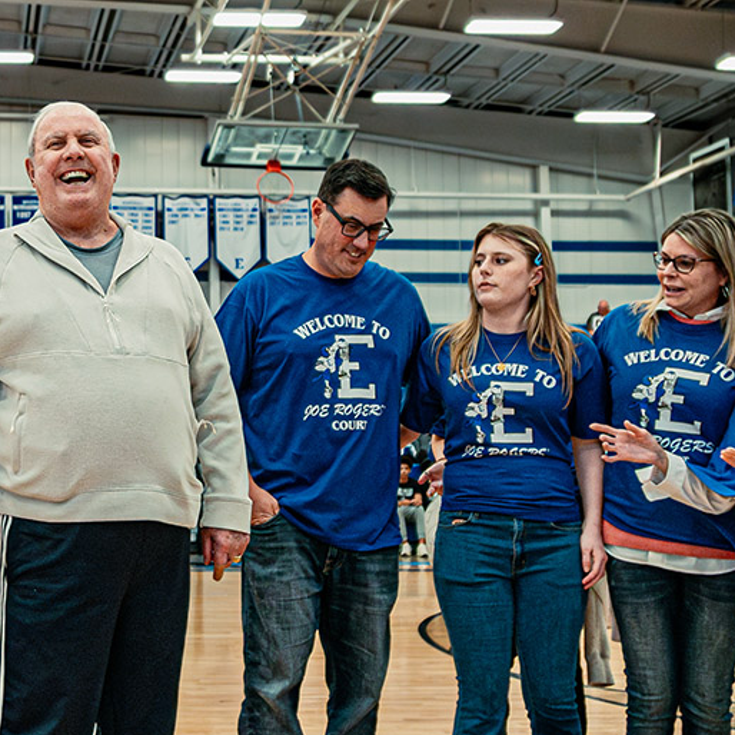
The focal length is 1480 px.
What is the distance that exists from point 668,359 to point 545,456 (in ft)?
1.34

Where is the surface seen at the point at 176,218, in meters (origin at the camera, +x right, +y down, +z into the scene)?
(-2.90, -2.28, 22.79)

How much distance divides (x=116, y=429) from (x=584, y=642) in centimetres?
159

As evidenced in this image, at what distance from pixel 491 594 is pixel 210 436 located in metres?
0.86

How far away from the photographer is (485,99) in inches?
942

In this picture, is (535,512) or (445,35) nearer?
(535,512)

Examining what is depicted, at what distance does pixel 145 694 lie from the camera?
3.26m

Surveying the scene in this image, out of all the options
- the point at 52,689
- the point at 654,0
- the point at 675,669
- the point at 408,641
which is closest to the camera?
the point at 52,689

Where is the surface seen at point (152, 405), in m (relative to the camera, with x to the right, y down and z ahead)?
(-0.46, 0.08, 3.21)

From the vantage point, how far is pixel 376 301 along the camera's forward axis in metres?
4.04

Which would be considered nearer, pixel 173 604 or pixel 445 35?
pixel 173 604

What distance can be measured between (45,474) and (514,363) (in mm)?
1307

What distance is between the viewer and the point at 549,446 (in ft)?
12.7

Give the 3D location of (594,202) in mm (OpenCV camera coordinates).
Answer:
(3802, -2771, 24614)

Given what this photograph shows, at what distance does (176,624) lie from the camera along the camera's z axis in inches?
130

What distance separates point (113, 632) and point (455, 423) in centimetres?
112

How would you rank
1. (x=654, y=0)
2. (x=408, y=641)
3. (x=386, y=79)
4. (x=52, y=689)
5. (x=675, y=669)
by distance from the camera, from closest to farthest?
(x=52, y=689)
(x=675, y=669)
(x=408, y=641)
(x=654, y=0)
(x=386, y=79)

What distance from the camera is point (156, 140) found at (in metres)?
24.0

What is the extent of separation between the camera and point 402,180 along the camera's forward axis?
958 inches

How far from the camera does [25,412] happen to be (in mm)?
3164

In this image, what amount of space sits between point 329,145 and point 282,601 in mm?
16682

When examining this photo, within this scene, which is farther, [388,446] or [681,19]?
[681,19]

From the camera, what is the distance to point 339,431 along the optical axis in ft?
12.8
